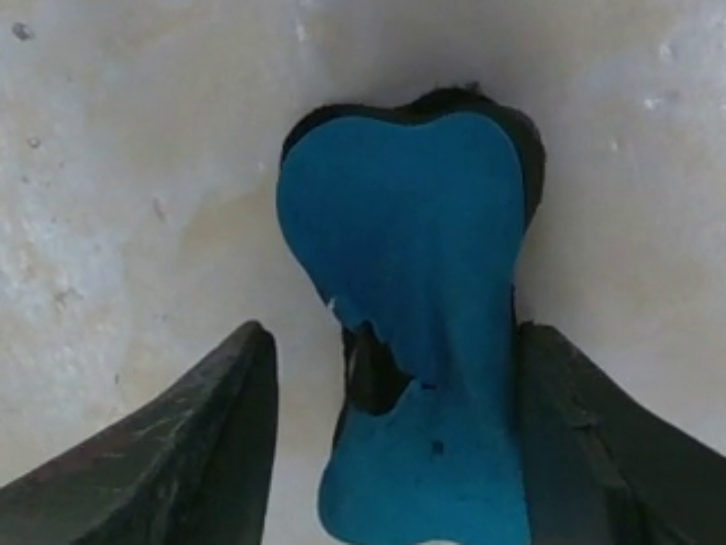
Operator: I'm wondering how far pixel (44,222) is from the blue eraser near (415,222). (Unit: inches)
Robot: 2.9 inches
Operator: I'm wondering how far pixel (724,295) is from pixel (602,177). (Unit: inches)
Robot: 1.2 inches
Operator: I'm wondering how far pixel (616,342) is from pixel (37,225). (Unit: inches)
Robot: 4.1 inches
